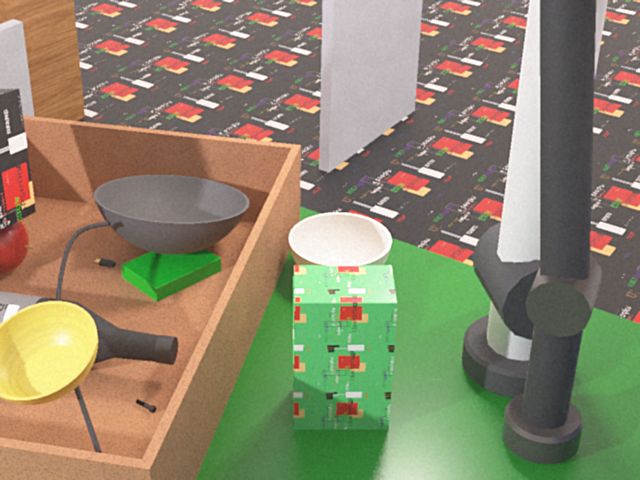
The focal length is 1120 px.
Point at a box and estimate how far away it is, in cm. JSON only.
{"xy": [343, 347], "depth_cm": 108.6}
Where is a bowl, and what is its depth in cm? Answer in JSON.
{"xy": [45, 352], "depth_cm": 108.8}
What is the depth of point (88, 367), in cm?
102.9
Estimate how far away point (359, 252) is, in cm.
140.5
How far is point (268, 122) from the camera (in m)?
3.549
